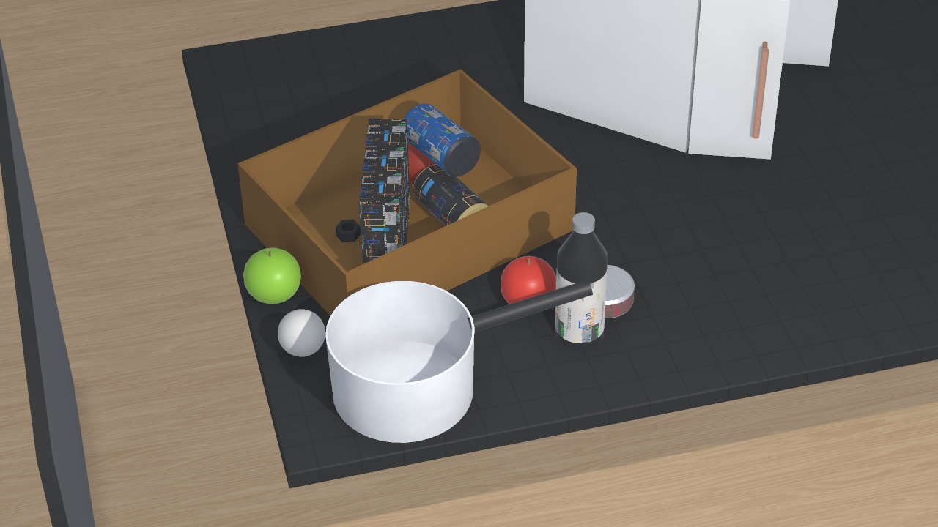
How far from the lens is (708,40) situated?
2.891 m

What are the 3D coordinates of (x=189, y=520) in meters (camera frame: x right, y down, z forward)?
(-0.503, 0.463, 3.471)

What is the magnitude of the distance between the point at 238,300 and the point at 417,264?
1222mm

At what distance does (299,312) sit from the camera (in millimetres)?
2689

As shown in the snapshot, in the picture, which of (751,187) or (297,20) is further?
(297,20)

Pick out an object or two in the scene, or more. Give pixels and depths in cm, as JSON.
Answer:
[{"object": "box", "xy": [385, 189], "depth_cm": 273.2}, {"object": "bottle", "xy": [577, 268], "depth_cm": 262.0}]

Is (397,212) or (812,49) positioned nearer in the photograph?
(397,212)

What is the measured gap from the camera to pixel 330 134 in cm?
292.0

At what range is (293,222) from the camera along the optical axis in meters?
2.753

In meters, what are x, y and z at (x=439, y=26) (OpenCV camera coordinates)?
(-0.051, -0.406, 3.307)

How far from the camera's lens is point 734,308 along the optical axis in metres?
2.782

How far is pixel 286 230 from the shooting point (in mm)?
2791

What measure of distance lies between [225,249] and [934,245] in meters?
1.653

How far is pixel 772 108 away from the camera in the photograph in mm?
2961

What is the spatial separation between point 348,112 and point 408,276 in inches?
18.94

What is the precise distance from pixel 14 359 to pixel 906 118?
5.847 ft

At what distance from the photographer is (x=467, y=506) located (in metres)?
3.488

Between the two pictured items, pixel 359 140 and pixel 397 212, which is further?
pixel 359 140
